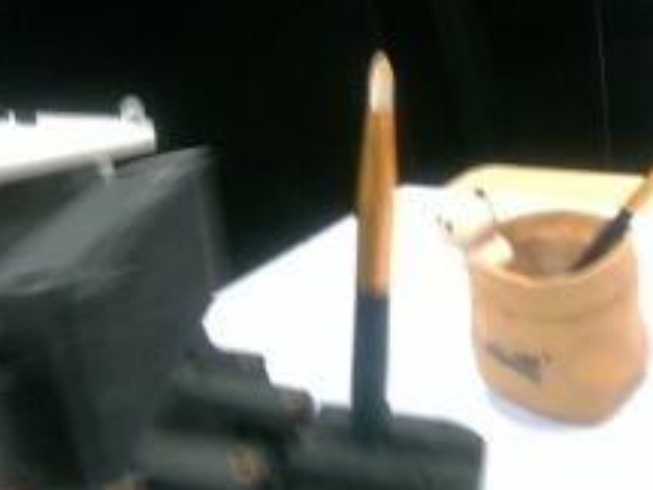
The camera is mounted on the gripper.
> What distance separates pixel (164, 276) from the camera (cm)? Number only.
8.8
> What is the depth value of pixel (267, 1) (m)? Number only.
1.208
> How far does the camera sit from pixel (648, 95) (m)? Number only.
1.342
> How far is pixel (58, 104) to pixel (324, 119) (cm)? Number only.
47.9
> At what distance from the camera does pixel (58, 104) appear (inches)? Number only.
41.1
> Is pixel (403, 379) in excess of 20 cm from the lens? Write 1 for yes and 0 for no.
1
